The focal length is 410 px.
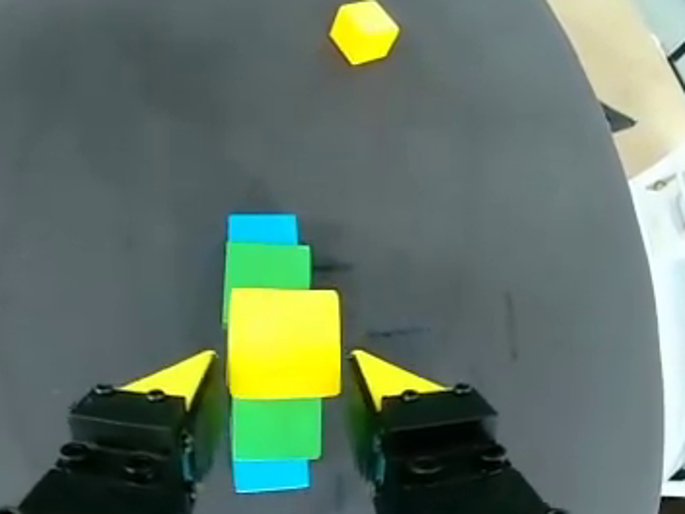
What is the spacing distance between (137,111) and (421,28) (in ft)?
0.736

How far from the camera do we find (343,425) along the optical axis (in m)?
0.193

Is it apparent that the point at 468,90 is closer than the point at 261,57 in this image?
No

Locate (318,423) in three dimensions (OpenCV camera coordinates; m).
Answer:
(-0.007, 0.057, 0.133)

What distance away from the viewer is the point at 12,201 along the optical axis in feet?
0.553

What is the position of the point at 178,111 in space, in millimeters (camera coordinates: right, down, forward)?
(-93, -82, 211)

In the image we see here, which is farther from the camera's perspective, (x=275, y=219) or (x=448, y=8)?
(x=448, y=8)

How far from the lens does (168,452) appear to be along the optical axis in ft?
0.225

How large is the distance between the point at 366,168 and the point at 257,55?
10.2 centimetres

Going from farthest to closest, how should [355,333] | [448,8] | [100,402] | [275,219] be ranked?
[448,8] > [355,333] > [275,219] > [100,402]

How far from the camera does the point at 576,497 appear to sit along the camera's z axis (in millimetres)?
219

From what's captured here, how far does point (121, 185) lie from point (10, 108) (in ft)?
0.331

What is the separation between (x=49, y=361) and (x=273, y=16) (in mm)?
258

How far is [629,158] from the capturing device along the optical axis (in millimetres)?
1614

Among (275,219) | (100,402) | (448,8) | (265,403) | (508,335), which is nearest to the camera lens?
(100,402)

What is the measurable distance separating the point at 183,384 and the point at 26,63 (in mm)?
247

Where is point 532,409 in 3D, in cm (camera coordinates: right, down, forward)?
(11.9, 9.7, 22.6)

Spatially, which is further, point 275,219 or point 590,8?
point 590,8

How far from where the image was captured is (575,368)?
0.797 feet

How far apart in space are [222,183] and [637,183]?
5.048ft

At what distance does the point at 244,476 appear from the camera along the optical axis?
0.483 feet

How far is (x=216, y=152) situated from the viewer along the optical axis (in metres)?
0.211

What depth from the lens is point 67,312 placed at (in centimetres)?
16.7
